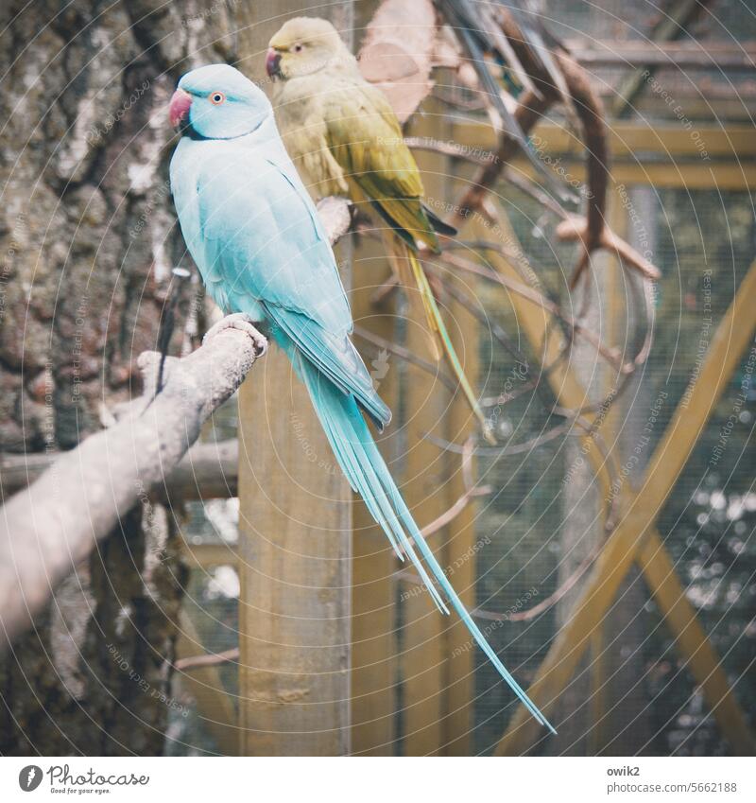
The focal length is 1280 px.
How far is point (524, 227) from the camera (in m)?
0.82
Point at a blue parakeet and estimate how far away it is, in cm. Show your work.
Pixel: (288, 291)
Endpoints: (184, 78), (548, 726)
Size in the image = sqrt((548 - 184)^2 + (726 - 78)^2) = 743 px
Real size: about 38.6 cm
Depth = focal length * real size / size in the image = 1280 * 38.6 / 743 = 66.5 cm
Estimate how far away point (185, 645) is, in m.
0.73
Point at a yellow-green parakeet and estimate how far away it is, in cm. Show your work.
Pixel: (359, 159)
Endpoints: (288, 23), (489, 437)
Size in the image = sqrt((489 - 288)^2 + (437 - 23)^2) = 460 px
Real size: about 25.2 cm
Depth = focal length * real size / size in the image = 1280 * 25.2 / 460 = 70.1 cm
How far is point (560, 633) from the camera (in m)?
0.79
